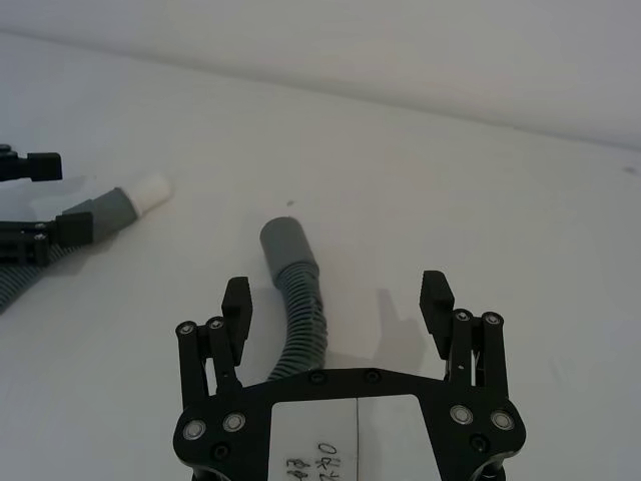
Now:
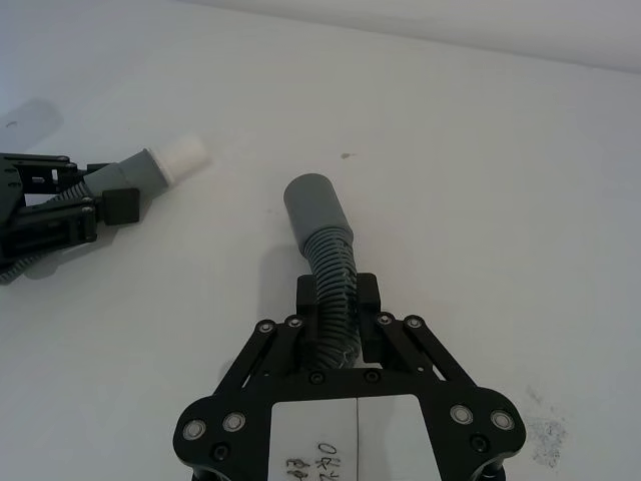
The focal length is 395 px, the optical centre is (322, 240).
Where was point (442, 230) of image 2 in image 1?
[369, 271]
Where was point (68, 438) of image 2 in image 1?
[28, 463]
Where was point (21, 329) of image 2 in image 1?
out of view
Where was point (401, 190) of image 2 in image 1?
[336, 237]
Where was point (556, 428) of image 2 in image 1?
hidden
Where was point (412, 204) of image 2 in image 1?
[345, 249]
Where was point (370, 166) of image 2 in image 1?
[311, 216]
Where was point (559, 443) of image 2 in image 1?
hidden
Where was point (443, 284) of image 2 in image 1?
[368, 317]
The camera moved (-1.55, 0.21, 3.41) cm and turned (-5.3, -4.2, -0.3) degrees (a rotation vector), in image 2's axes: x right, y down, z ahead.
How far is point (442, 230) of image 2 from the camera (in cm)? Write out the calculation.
Same point in image 1: (369, 271)
Lens distortion: small
Corrected for the turn = (369, 271) rotated by (5.3, 4.2, 0.3) degrees = (398, 235)
Parallax in x = 398 - 442 = -44 px
Pixels from centre = 398 - 322 = 76 px
Depth = (focal length · move right - pixels from centre · move ahead) / parallax = (395 · (-1.55) - 76 · 3.41) / (-44) = (-612.25 - 259.16) / (-44) = -871.41 / (-44) = 19.8 cm
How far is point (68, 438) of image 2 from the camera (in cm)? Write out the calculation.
Same point in image 1: (28, 463)
Lens distortion: small
Corrected for the turn = (28, 463) rotated by (5.3, 4.2, 0.3) degrees = (81, 407)
Parallax in y = 407 - 438 = -31 px
Pixels from centre = 407 - 240 = 167 px
Depth = (focal length · move down - pixels from centre · move ahead) / parallax = (395 · 0.21 - 167 · 3.41) / (-31) = (82.95 - 569.47) / (-31) = -486.52 / (-31) = 15.7 cm
